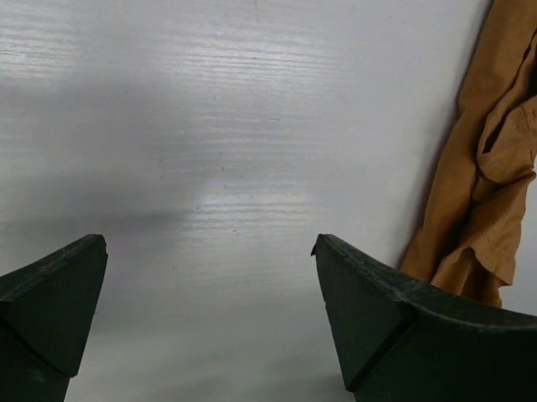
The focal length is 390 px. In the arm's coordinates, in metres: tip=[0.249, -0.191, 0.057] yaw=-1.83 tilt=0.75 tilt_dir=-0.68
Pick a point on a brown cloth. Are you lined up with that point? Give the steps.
Brown cloth: at (463, 248)
Spot straight below the gripper: (178, 212)
Error right in the picture ≈ 0.172 m
Error up in the picture ≈ -0.033 m
Picture right, in the arm's axes = (cos(yaw), sin(yaw)) = (cos(-1.83), sin(-1.83)) = (-0.256, -0.967)
Picture up, in the arm's axes = (-sin(yaw), cos(yaw)) = (0.967, -0.256)
Move = error right × picture right + error up × picture up = 0.172 × (-0.256, -0.967) + (-0.033) × (0.967, -0.256) = (-0.076, -0.158) m
New position = tip + move = (0.249, -0.191) + (-0.076, -0.158) = (0.173, -0.349) m
Length of the move = √((-0.076)² + (-0.158)²) = 0.175 m
Lined up (within 0.02 m)? 0.175 ≥ 0.02, so no
